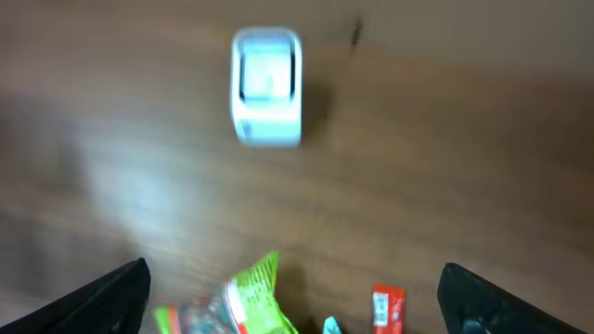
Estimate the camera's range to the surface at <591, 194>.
Looks like 15.1 in.
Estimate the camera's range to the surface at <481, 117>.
Looks like 16.9 in.
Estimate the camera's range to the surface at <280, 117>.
Looks like 14.8 in.
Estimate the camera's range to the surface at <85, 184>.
Looks like 16.4 in.
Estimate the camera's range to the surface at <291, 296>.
Looks like 13.9 in.
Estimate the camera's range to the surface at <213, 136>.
Looks like 17.1 in.
